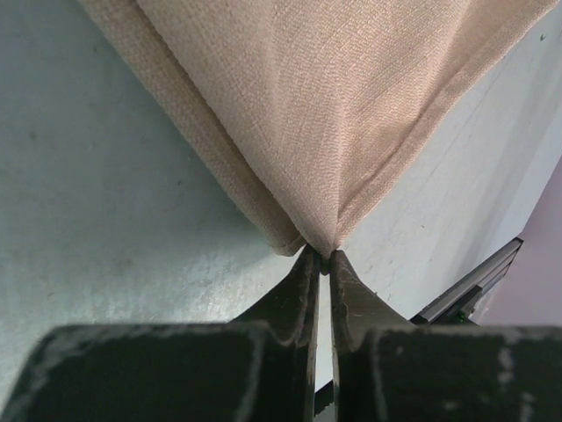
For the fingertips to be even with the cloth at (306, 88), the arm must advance 1.4 cm.
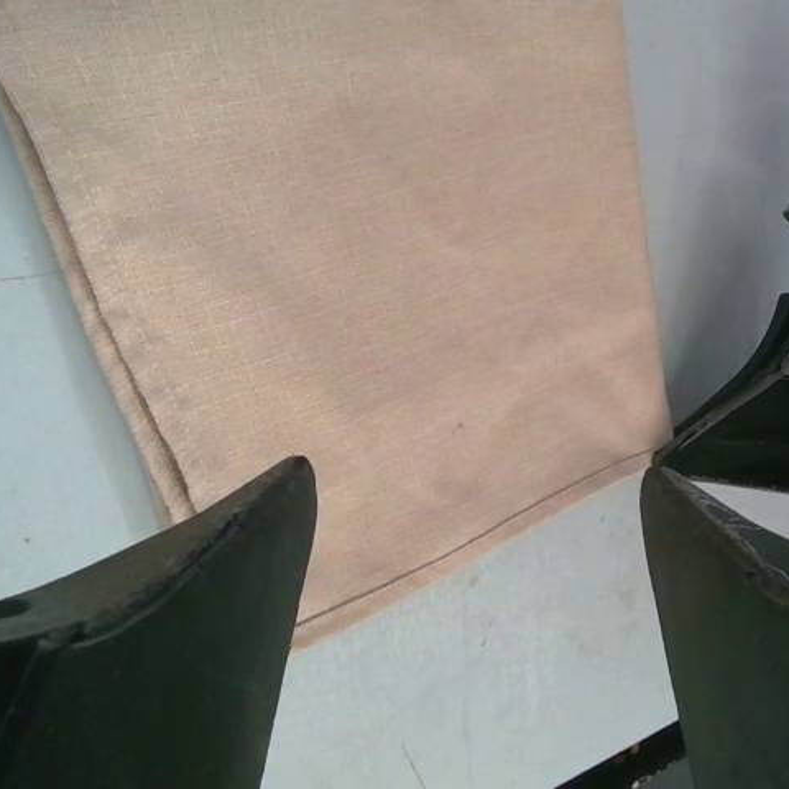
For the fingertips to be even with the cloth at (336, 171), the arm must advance 15.6 cm.
